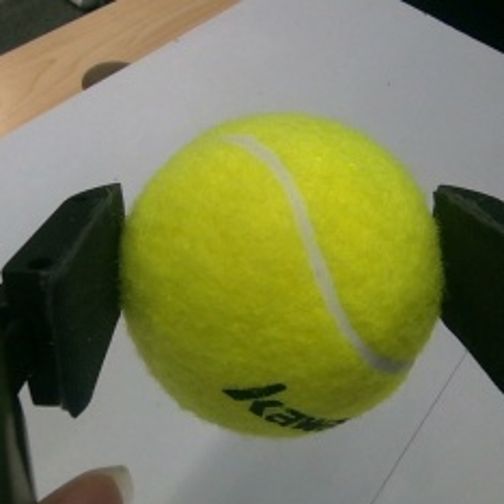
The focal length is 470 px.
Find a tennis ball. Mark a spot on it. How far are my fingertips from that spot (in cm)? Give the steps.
Where the fingertips would meet: pixel (268, 238), depth ~ 10.8 cm
Tennis ball: pixel (281, 255), depth ~ 6.5 cm
Forward = object depth - fingertip depth = 6.5 - 10.8 = -4.3 cm
Right of the fingertips ~ 0.0 cm
Down from the fingertips ~ 0.4 cm
Distance = sqrt(forward**2 + right**2 + down**2) = sqrt((-4.3)**2 + 0.0**2 + 0.4**2) = 4.3 cm
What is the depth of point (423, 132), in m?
0.34
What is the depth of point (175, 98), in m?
0.34
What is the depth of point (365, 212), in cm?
6.9
